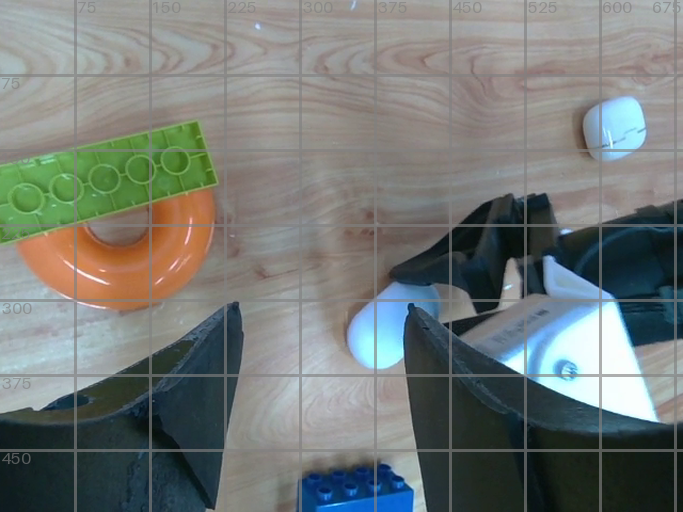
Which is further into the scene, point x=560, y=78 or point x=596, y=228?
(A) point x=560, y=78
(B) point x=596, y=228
A

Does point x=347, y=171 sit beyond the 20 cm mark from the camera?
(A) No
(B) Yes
B

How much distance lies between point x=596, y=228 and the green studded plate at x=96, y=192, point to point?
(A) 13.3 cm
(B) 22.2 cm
B

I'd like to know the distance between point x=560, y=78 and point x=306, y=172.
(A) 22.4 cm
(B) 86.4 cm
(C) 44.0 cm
A

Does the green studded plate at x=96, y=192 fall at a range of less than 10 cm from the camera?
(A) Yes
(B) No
B

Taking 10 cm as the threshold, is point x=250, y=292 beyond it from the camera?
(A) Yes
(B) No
A

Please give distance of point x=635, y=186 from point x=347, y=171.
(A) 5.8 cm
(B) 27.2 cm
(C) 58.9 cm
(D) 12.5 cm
B

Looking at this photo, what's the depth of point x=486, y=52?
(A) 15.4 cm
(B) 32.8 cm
B

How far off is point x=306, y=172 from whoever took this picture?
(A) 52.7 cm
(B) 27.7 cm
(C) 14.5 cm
B

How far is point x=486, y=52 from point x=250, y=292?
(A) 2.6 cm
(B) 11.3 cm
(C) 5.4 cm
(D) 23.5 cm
D

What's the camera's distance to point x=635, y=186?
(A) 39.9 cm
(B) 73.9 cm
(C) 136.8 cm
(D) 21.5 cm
A

